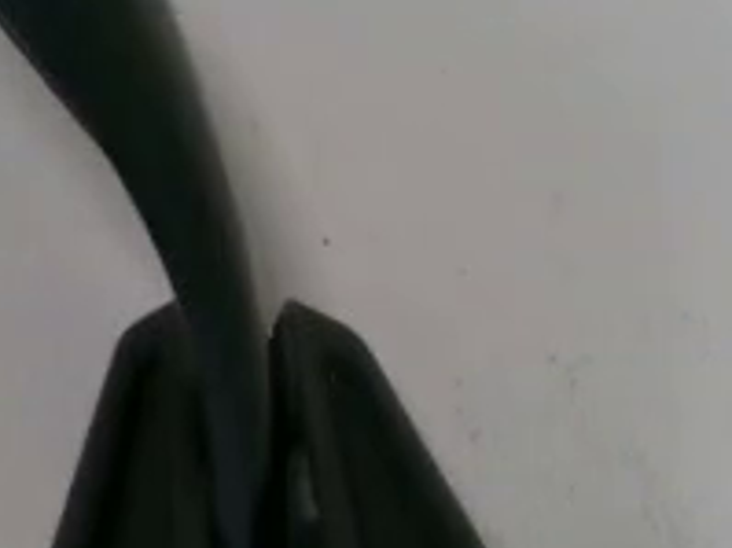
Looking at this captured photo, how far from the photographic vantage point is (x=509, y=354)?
0.454 ft

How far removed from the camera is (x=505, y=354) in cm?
13.8

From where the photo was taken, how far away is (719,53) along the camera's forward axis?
156 mm

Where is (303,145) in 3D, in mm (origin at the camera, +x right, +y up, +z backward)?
(-8, 15, -140)

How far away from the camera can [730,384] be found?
0.467ft

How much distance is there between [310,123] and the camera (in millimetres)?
142

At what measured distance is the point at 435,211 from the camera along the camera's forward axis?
142 mm

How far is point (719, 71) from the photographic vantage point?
15.5 centimetres

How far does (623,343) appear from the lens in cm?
14.1

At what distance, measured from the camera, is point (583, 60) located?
15.2cm
